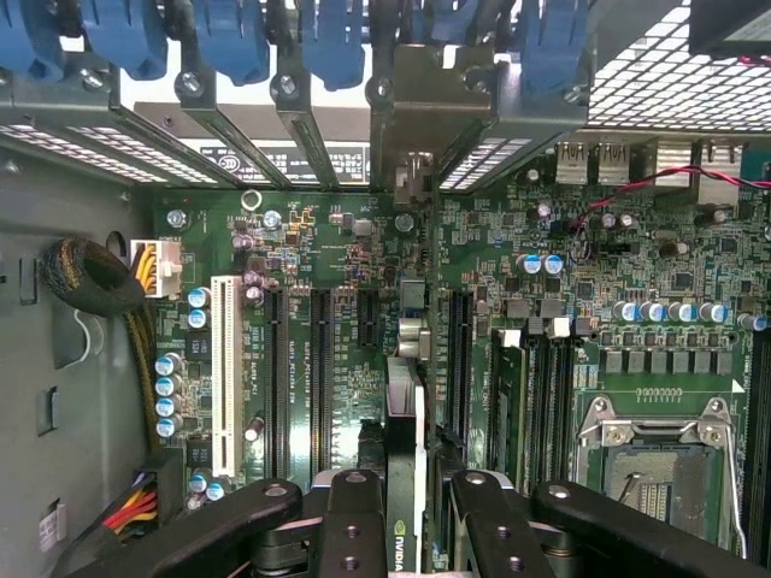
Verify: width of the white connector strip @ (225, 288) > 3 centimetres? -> No
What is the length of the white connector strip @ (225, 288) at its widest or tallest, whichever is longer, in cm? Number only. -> 8.5
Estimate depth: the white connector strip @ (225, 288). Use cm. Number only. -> 19.9
